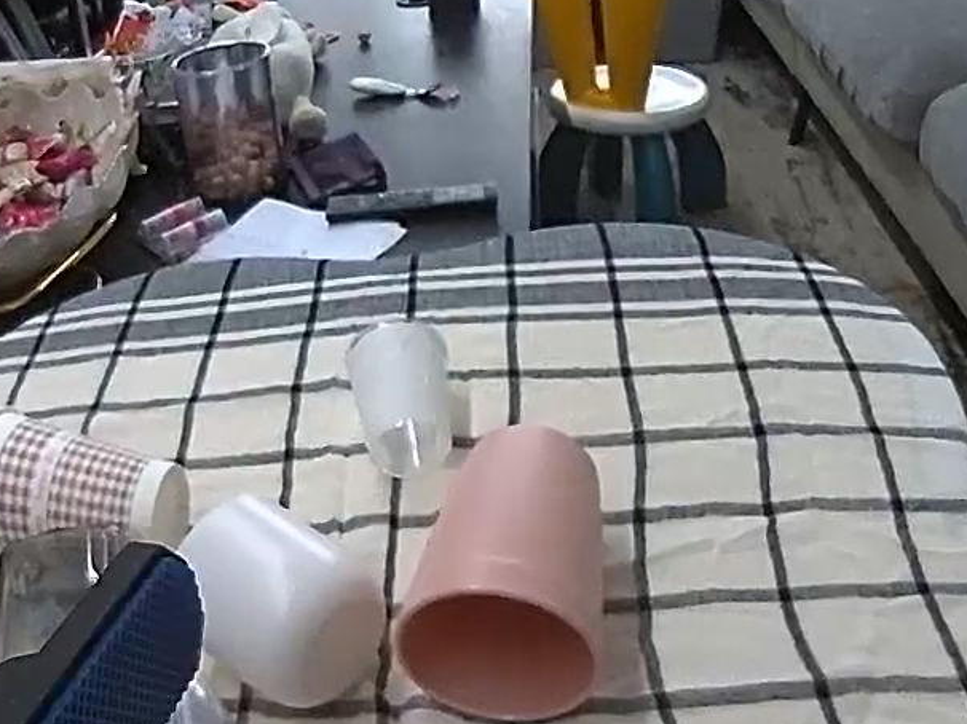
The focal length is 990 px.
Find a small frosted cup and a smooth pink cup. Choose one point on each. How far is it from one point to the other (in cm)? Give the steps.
Small frosted cup: pixel (402, 394), depth ~ 45.2 cm
Smooth pink cup: pixel (500, 581), depth ~ 31.4 cm
Offset in the image plane ~ 7.5 cm
Depth offset = 45.2 - 31.4 = 13.8 cm
Distance = sqrt(offset in the image plane**2 + depth offset**2) = sqrt(7.5**2 + 13.8**2) = 15.7 cm
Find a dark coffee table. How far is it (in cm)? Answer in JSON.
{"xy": [417, 66], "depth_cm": 126.6}
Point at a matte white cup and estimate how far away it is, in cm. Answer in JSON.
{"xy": [276, 603], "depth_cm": 32.2}
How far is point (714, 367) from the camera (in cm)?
52.6
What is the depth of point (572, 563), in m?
0.339
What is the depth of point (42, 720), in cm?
7.0
